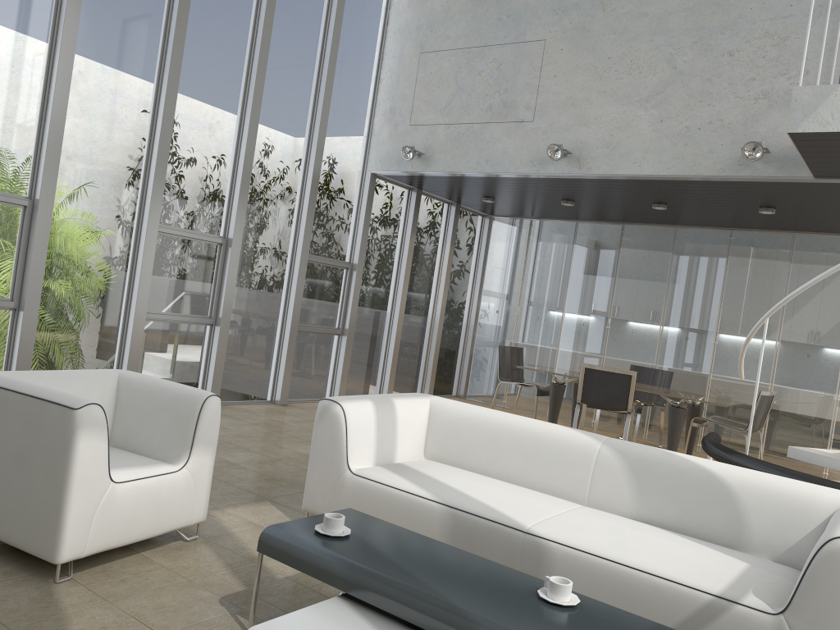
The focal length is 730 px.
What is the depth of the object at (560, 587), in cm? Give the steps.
Edges: (543, 586), (572, 586)
Physical span ≈ 9.2 cm
Span in pixels = 572 − 543 = 29 px
Depth = focal length × physical span ÷ span in pixels = 730 × 9.2 ÷ 29 = 231.6 cm
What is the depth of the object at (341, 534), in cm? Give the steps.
Edges: (314, 529), (351, 532)
Physical span ≈ 13.4 cm
Span in pixels = √((351 − 314)² + (532 − 529)²) = 37 px
Depth = focal length × physical span ÷ span in pixels = 730 × 13.4 ÷ 37 = 264.4 cm
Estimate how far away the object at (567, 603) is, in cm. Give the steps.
Edges: (536, 593), (580, 601)
Physical span ≈ 14.2 cm
Span in pixels = √((580 − 536)² + (601 − 593)²) = 45 px
Depth = focal length × physical span ÷ span in pixels = 730 × 14.2 ÷ 45 = 230.4 cm
